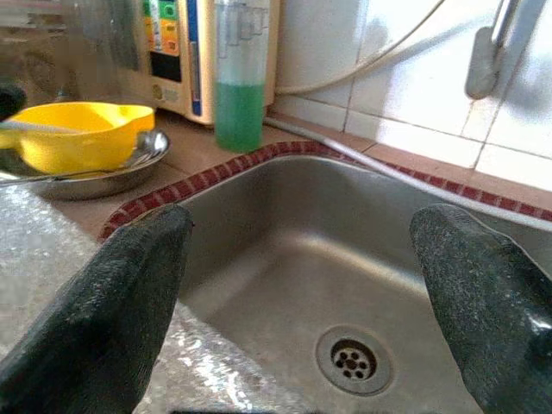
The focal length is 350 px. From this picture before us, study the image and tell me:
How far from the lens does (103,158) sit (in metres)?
0.311

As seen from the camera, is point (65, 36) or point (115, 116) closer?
point (115, 116)

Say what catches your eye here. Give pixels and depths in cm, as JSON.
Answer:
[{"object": "drain", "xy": [351, 360], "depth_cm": 37.7}]

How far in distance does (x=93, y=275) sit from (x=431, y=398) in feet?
1.246

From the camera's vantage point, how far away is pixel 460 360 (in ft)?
0.250

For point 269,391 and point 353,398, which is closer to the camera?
point 269,391

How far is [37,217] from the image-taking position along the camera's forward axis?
0.837 ft

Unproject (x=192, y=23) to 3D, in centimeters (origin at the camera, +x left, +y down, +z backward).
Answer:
(9.7, -20.7, -39.9)

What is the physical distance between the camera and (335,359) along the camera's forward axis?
0.375 meters

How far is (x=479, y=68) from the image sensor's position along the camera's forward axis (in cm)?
34.9

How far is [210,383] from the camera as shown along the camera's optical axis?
15.1cm

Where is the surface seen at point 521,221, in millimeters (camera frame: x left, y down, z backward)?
(-252, 20, -353)

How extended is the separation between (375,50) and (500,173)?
0.228 metres

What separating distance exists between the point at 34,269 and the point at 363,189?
359 millimetres

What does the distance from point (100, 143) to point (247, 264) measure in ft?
0.776

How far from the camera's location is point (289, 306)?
1.404 feet

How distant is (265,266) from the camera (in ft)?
1.552

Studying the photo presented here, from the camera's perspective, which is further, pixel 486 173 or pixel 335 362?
pixel 486 173
